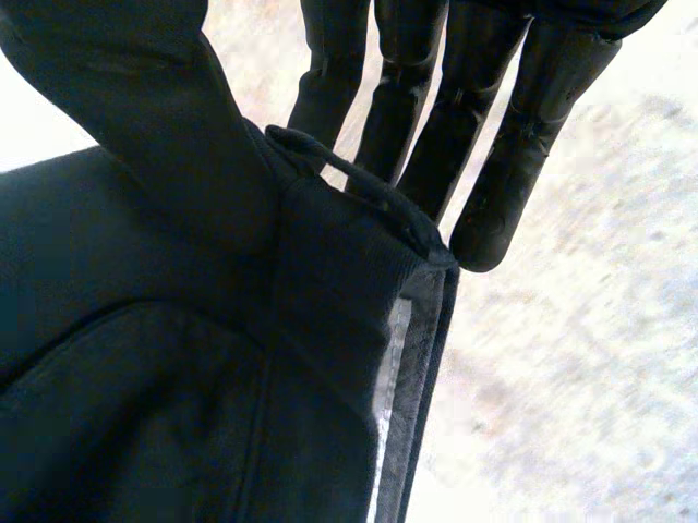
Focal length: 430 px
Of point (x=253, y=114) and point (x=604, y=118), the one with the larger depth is point (x=253, y=114).
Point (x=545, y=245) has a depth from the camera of 0.57 m.
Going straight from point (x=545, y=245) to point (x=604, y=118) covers 0.17 m.
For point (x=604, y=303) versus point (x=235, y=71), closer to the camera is point (x=604, y=303).
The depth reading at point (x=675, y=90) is 0.51 m.
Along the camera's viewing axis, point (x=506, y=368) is 0.59 m out.
